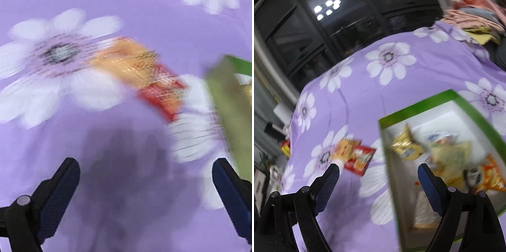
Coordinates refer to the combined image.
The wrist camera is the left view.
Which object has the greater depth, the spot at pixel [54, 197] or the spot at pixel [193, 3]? the spot at pixel [193, 3]
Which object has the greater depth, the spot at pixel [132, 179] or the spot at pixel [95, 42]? the spot at pixel [95, 42]
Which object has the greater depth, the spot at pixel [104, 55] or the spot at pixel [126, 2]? the spot at pixel [126, 2]
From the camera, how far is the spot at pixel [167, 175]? 21.5 centimeters
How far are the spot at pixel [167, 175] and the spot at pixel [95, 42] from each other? 23.2 centimeters
